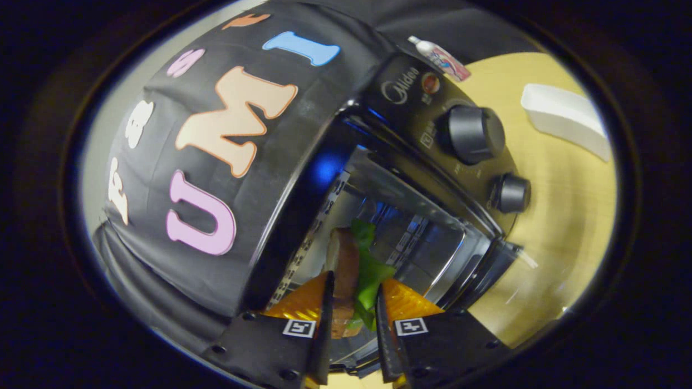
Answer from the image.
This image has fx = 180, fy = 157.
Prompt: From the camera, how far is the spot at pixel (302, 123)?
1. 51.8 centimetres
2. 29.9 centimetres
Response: 1.

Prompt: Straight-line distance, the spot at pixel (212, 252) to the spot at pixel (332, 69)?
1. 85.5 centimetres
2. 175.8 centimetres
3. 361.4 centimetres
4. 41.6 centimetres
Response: 1.

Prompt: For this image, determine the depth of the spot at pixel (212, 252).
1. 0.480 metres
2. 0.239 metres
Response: 1.

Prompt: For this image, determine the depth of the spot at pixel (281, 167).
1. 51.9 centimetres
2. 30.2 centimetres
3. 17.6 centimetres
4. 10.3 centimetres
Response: 1.

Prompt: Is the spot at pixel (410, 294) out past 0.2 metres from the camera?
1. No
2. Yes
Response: 1.

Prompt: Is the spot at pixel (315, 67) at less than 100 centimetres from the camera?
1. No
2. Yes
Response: 2.

